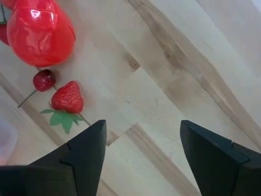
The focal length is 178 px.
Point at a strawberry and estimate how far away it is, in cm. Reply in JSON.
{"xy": [67, 98], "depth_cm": 17.0}
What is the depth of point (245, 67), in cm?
19.2
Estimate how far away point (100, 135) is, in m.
0.086
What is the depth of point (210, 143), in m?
0.076
